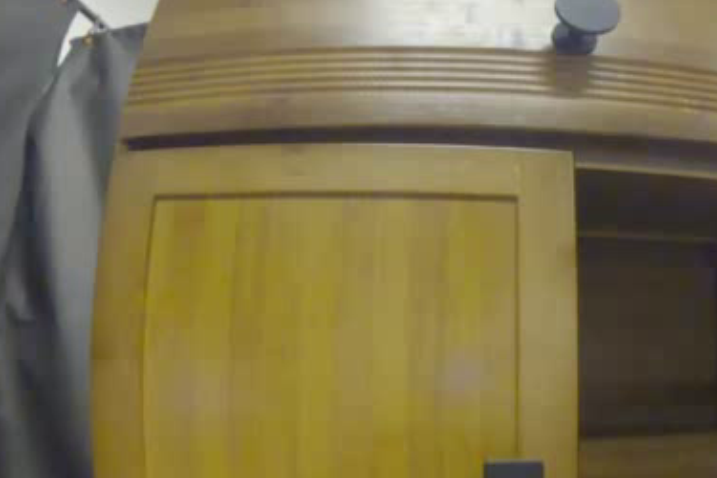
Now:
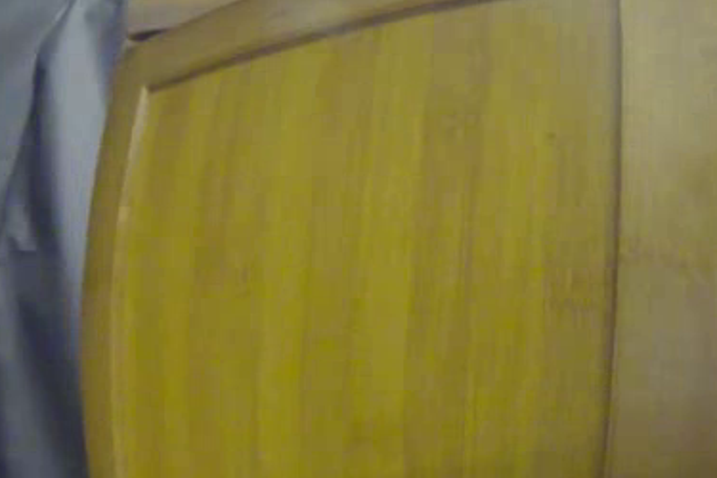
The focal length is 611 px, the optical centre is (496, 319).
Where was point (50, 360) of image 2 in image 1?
[51, 420]
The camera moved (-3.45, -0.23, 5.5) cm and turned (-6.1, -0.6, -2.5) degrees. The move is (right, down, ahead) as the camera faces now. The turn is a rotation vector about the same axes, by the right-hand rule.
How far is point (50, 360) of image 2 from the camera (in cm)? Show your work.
Match in image 1: (51, 420)
Lens distortion: too large to triangulate
Depth by eye ≈ 85.1 cm
